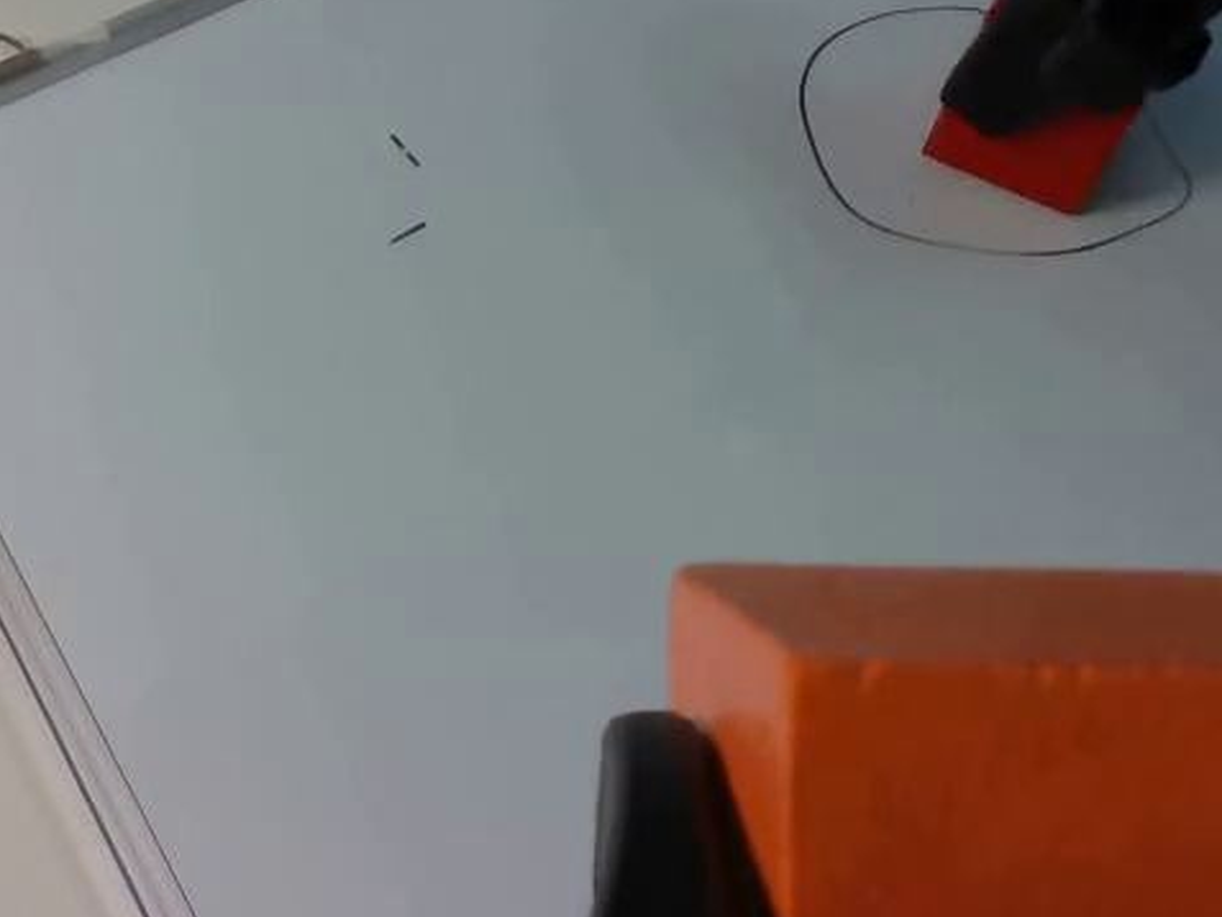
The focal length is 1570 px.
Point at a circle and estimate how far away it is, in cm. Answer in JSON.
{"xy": [831, 149], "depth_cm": 50.1}
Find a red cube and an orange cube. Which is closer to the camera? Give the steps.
Red cube: at (1033, 149), depth ~ 46.7 cm
Orange cube: at (985, 764), depth ~ 9.2 cm
Compare the depths: 9.2 < 46.7
Closer to the camera: orange cube
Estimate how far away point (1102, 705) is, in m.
0.09
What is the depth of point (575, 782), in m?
0.39
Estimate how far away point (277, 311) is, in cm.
47.5
